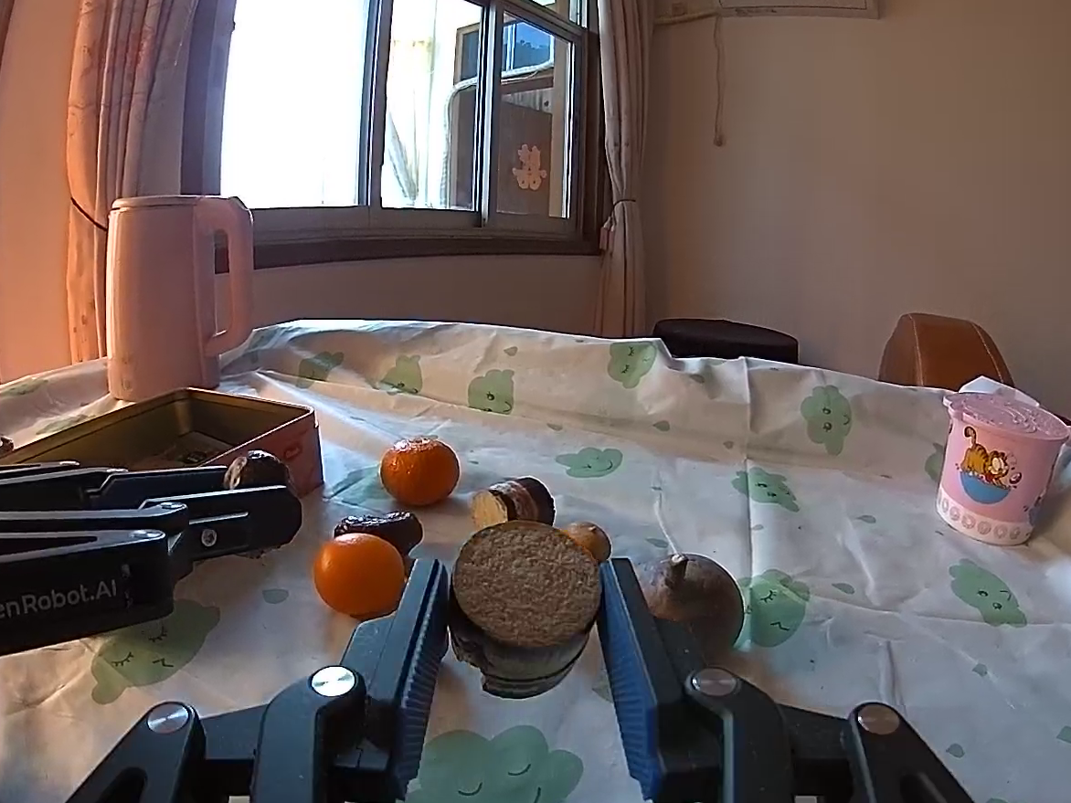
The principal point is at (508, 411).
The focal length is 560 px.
> Express the location of the cut stub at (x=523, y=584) relative to the camera as a 3D vector in centimeters, with the axes being x right, y down, z forward.
(0.1, 3.1, 10.9)
